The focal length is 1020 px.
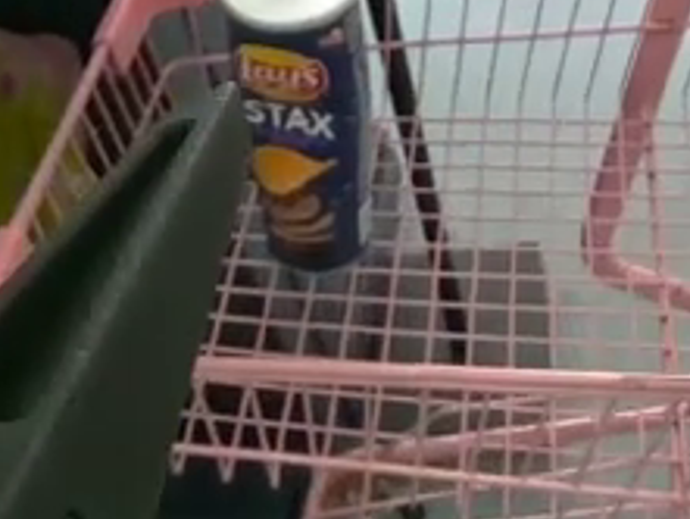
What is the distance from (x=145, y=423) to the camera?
0.10 metres

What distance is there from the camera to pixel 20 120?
2.368 feet

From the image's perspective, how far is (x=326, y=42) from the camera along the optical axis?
0.52 m

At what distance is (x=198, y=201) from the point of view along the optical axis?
119 millimetres

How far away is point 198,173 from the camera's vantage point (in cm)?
11.9

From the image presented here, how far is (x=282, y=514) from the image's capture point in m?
1.08

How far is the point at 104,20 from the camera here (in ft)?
2.15

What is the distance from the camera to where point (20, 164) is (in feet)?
2.43

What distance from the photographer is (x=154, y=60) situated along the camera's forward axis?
0.71 meters
